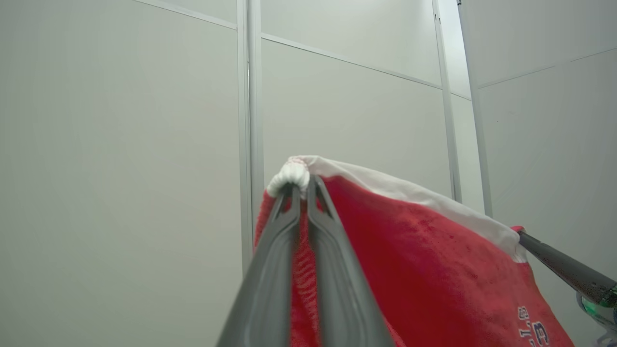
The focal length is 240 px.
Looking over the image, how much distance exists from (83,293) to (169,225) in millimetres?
193

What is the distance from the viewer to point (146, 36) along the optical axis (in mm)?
537

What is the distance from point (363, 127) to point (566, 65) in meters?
0.72

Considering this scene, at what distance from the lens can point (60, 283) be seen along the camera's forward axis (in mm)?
418

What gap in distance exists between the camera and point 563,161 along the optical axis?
77.4 centimetres

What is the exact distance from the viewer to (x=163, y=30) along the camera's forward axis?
0.56 m

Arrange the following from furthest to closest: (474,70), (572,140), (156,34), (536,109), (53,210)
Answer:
(474,70) > (536,109) > (572,140) > (156,34) > (53,210)

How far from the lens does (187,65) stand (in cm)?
58.2

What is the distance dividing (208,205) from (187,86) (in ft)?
0.97

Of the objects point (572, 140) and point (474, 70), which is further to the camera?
point (474, 70)

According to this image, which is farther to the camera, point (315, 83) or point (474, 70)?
point (474, 70)

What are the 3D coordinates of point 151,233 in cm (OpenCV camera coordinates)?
(-34.5, 14.7, 51.2)

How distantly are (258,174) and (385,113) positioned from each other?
1.771 feet

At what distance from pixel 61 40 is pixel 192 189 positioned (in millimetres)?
403

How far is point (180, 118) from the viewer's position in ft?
1.85

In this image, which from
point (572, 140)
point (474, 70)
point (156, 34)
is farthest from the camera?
point (474, 70)

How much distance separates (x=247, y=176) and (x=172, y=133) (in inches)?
8.15

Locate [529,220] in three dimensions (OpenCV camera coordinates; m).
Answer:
(0.816, 0.201, 0.842)

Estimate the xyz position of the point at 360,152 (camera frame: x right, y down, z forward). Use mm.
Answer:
(182, -50, 828)

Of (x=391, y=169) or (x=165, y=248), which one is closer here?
(x=165, y=248)

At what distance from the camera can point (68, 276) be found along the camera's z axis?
427 mm

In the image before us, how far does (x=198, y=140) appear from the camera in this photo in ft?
1.92

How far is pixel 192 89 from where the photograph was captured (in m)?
0.59
